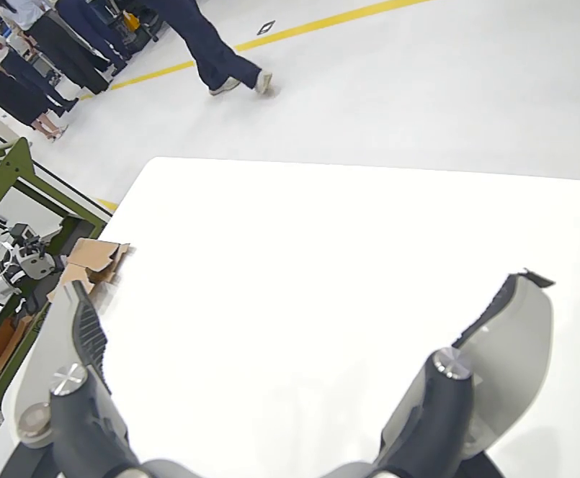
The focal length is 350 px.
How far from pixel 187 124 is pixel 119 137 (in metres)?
0.900

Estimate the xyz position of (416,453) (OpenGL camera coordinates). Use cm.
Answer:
(2.4, -4.1, -6.3)

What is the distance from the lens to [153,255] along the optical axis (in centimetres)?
56.9

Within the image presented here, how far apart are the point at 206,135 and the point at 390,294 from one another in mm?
1939

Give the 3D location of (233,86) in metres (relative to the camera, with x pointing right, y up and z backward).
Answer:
(-0.370, 0.956, -2.162)

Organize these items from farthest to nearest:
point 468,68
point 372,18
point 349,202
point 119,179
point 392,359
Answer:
point 119,179
point 372,18
point 468,68
point 349,202
point 392,359

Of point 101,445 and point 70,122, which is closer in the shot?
point 101,445

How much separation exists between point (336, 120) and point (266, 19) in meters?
1.498

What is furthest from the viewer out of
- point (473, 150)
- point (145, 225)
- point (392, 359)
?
point (473, 150)

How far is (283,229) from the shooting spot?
450 millimetres

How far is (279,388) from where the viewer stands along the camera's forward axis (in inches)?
13.37

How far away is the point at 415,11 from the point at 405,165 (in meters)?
0.968

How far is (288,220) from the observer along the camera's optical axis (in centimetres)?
45.2

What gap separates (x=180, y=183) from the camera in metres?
0.642

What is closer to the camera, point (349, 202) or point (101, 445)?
point (101, 445)

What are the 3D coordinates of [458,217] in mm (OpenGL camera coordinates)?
(160, 21, -336)

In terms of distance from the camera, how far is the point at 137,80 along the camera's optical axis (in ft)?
10.879

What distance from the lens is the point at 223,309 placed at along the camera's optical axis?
0.433 m

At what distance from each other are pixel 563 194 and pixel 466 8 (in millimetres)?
1617

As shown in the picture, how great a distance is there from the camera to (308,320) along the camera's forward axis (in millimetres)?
363

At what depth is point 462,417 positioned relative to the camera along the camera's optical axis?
0.068 metres

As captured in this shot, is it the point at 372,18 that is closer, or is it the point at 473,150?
the point at 473,150

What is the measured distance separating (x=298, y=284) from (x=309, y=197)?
0.124 m
